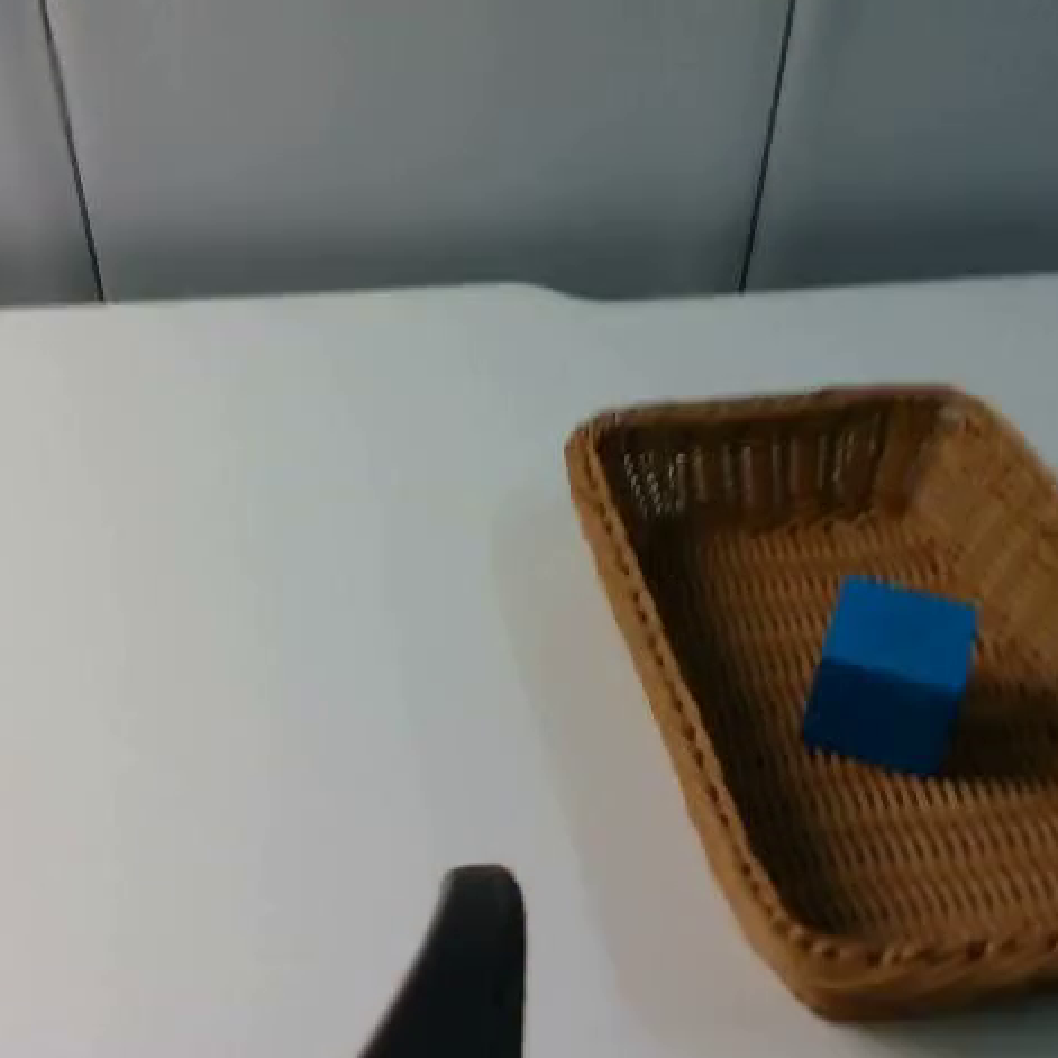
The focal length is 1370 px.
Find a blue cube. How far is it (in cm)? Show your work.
Pixel: (890, 683)
Edges: (868, 760), (914, 591)
Size in pixels = √((914 - 868)² + (760 - 591)²) = 175 px
True size ≈ 6.8 cm
Depth = focal length · true size / size in pixels = 1370 · 6.8 / 175 = 53.2 cm
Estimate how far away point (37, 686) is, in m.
0.58
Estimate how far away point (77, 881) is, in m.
0.51
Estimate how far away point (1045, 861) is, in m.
0.51
